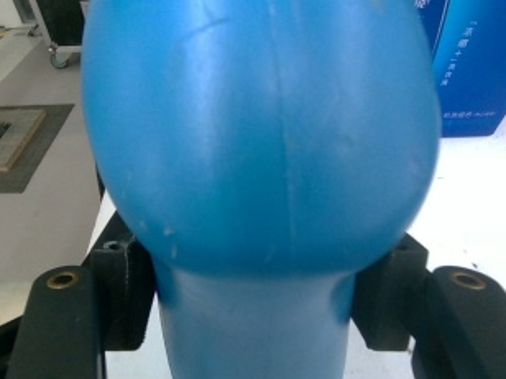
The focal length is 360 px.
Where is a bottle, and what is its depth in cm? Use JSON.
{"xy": [255, 140], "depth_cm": 4.7}
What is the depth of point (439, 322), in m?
0.060
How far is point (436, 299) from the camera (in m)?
0.063
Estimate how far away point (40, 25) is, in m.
1.915
